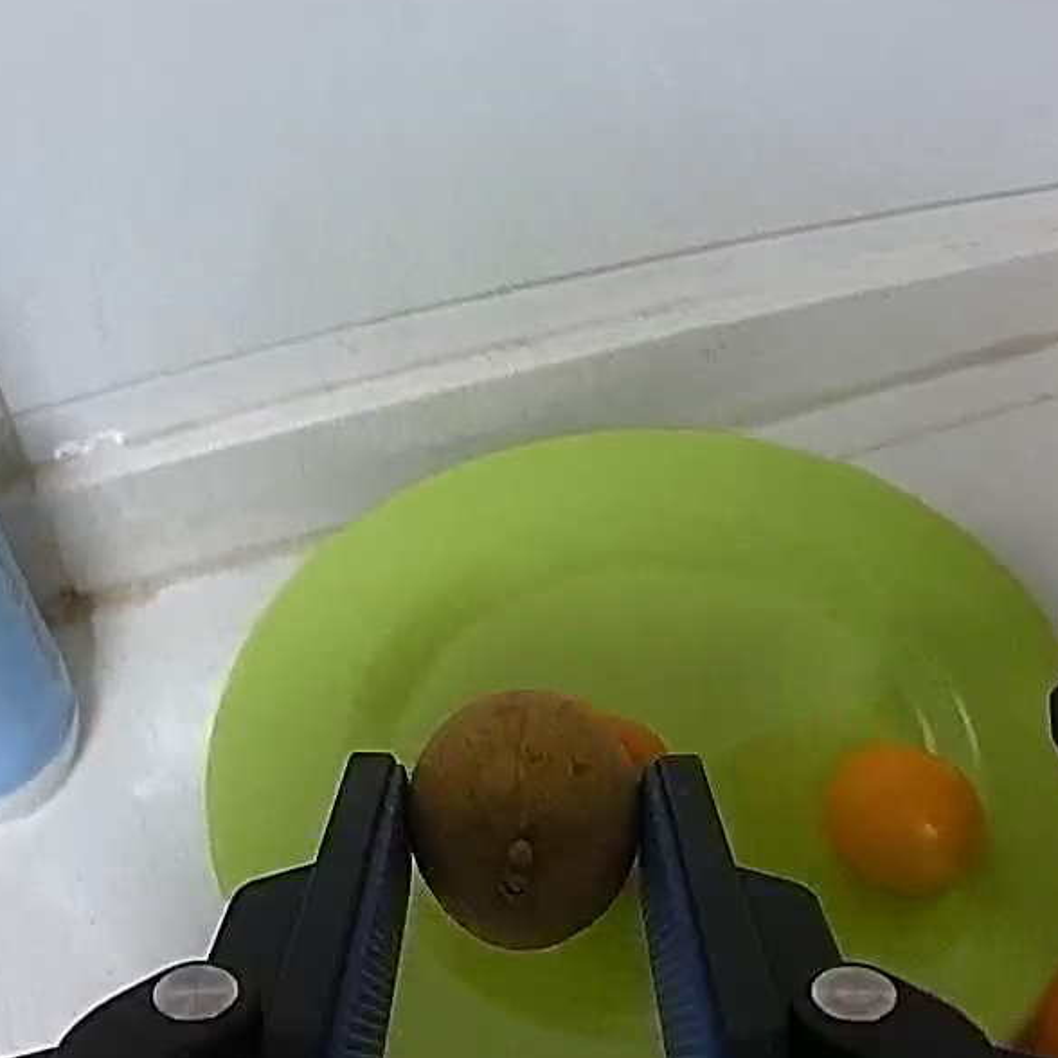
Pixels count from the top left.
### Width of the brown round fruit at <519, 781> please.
2.3 centimeters

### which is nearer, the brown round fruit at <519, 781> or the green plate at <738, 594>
the brown round fruit

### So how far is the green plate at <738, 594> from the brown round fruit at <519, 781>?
20.6 centimeters

